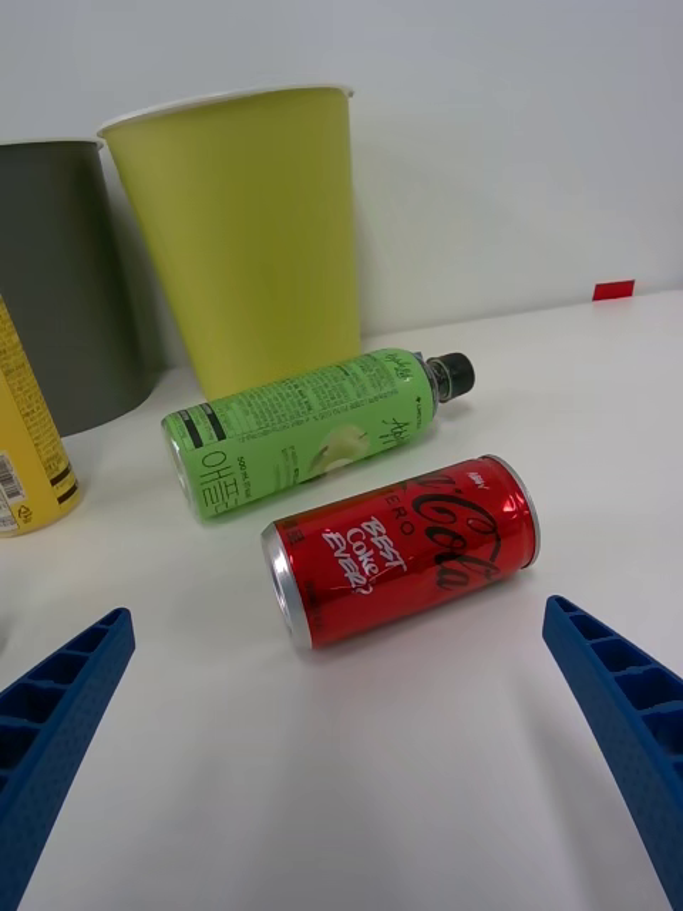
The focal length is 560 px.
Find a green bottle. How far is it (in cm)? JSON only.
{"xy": [308, 429], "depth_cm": 32.0}
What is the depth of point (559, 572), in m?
0.25
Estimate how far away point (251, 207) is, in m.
0.40
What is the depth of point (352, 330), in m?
0.51
